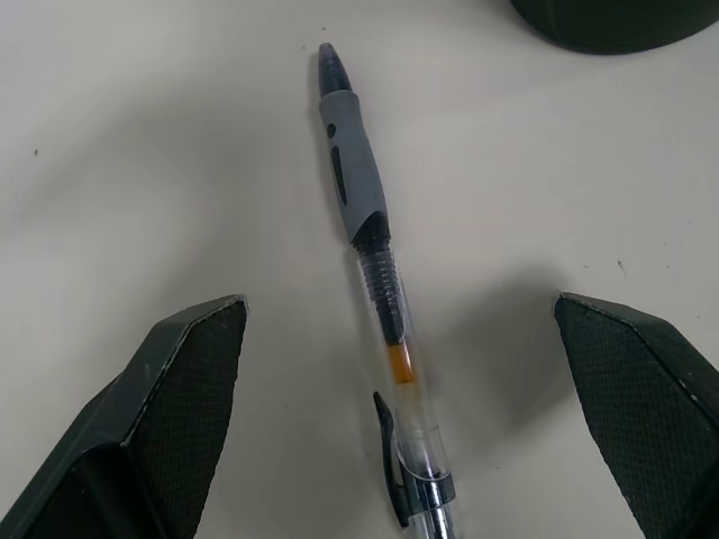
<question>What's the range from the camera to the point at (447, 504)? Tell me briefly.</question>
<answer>The range from the camera to the point at (447, 504) is 98 millimetres.</answer>
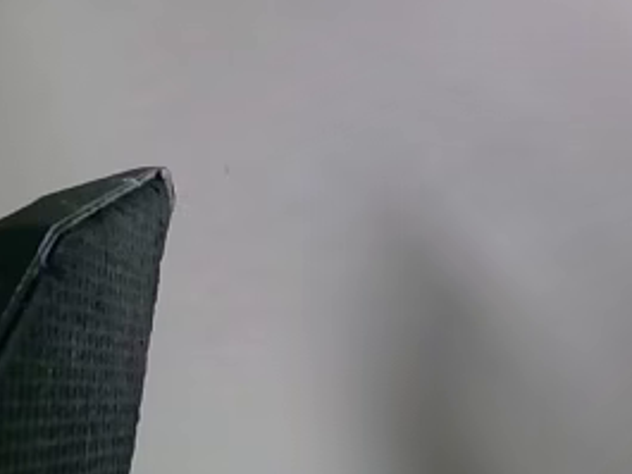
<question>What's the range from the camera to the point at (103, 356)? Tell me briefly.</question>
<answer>The range from the camera to the point at (103, 356) is 83 millimetres.</answer>
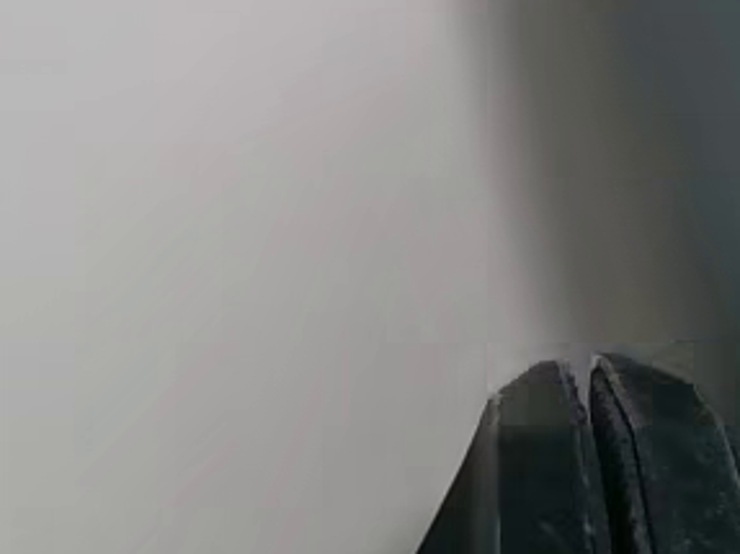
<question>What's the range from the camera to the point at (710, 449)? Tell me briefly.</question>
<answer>The range from the camera to the point at (710, 449) is 71 millimetres.</answer>
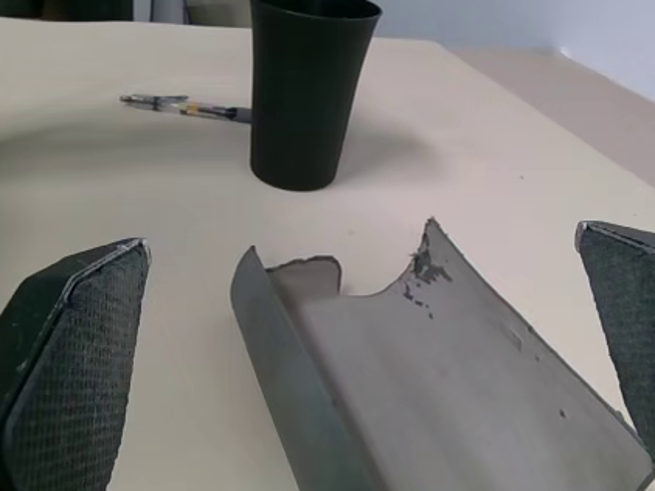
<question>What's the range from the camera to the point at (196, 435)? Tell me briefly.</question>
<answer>The range from the camera to the point at (196, 435) is 235 millimetres.</answer>
